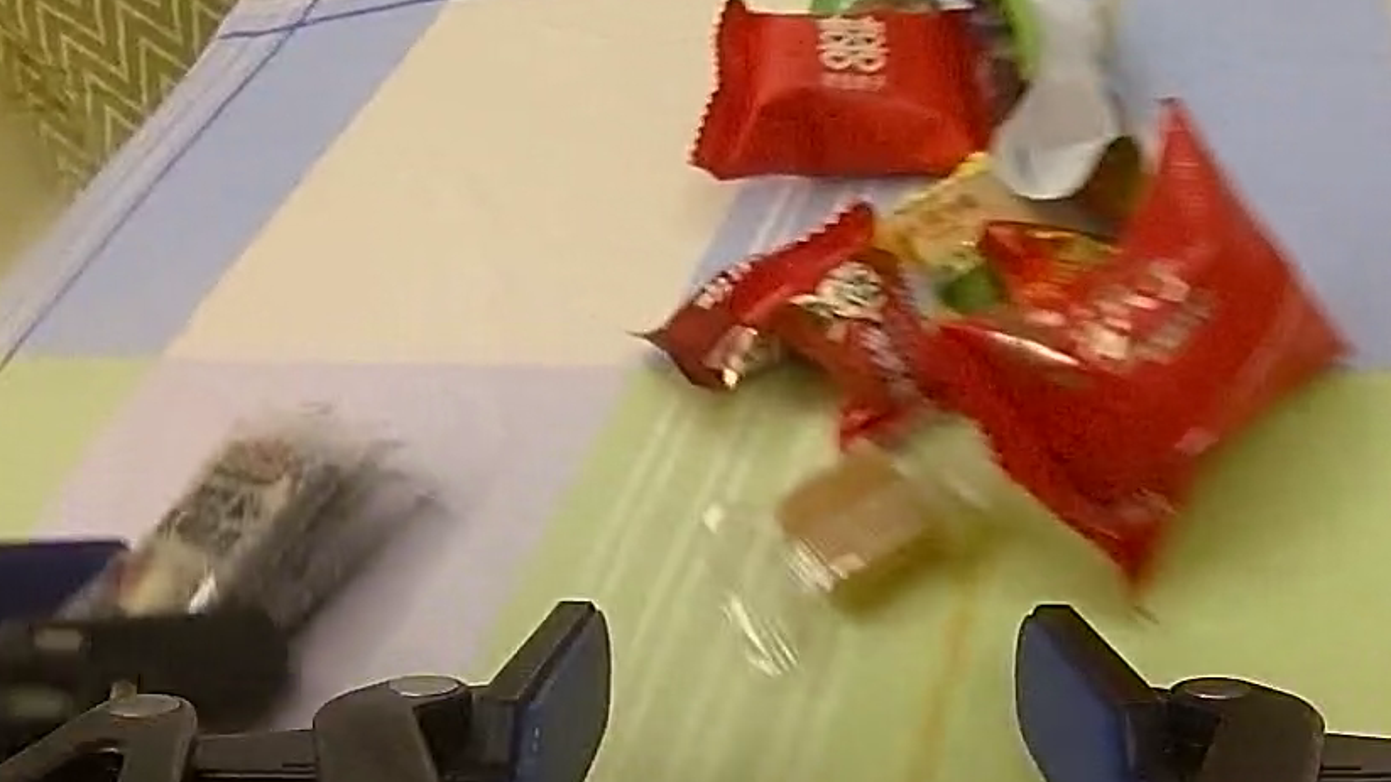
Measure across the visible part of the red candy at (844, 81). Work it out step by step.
Physical size ≈ 3.5 cm
Edge pixels: (838, 176), (849, 14)
Size in the image = √((849 − 838)² + (176 − 14)²) = 162 px
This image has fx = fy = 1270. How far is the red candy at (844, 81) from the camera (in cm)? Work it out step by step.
Distance from the camera = focal length × physical size ÷ size in the image = 1270 × 3.5 ÷ 162 = 27.4 cm
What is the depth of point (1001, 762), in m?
0.168
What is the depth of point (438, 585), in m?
0.220
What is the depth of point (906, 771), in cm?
17.0
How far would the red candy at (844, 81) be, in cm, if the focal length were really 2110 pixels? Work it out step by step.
Distance from the camera = focal length × physical size ÷ size in the image = 2110 × 3.5 ÷ 162 = 45.6 cm
